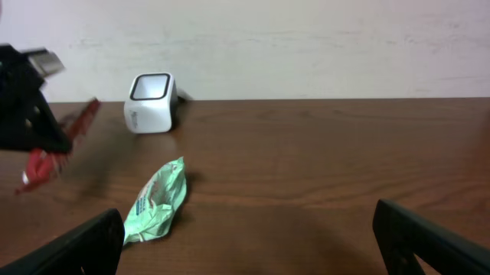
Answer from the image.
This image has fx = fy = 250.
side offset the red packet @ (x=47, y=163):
Left 22.6 cm
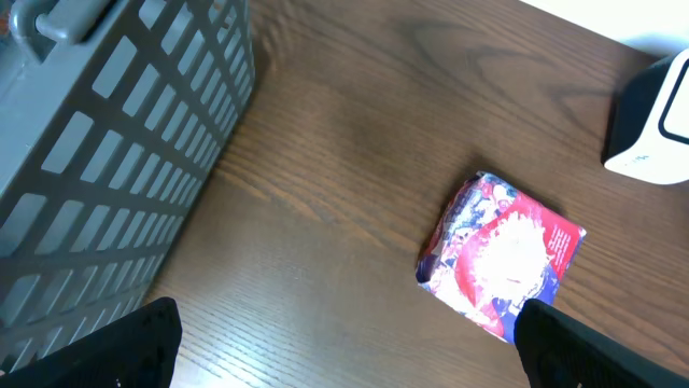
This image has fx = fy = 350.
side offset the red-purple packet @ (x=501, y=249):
Right 14.3 cm
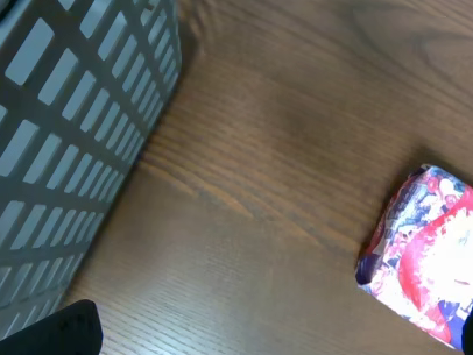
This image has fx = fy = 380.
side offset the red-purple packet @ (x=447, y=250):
Right 14.3 cm
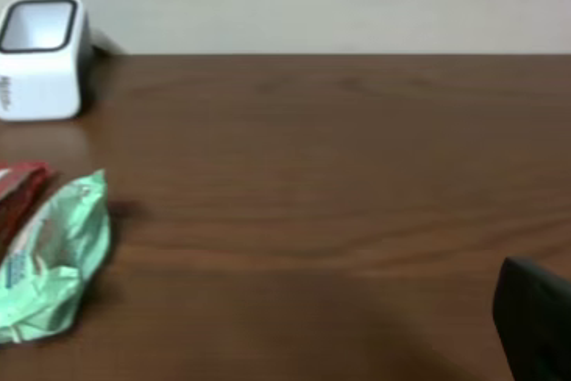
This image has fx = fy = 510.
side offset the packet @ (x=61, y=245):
Left 9.7 cm
